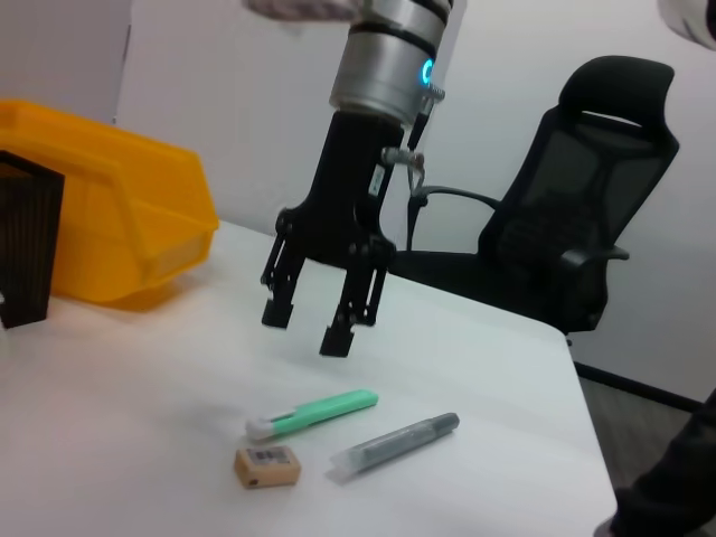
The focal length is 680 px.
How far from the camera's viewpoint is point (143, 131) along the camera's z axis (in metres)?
0.901

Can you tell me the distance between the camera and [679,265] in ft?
8.952

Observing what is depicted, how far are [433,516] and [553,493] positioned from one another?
105mm

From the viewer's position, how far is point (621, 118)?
215.7 centimetres

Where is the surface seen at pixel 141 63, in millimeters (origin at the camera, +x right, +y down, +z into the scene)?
(-266, -266, 876)

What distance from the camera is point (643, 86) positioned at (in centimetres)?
204.6

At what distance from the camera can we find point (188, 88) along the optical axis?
880mm

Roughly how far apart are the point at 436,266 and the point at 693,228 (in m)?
1.199

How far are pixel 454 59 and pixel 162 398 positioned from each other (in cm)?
239.7

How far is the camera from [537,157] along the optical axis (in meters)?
2.337

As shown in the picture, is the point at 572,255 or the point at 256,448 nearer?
the point at 256,448

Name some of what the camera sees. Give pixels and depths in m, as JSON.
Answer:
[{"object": "yellow plastic trash can", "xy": [107, 203], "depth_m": 0.510}]

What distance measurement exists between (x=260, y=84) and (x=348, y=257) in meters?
0.494

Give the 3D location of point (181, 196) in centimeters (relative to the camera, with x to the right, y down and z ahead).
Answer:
(-15.6, -7.0, 63.2)

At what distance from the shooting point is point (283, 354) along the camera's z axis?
0.552 metres

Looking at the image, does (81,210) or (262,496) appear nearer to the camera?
(262,496)

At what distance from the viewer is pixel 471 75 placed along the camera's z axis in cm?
261.4

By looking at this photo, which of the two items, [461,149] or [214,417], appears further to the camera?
[461,149]
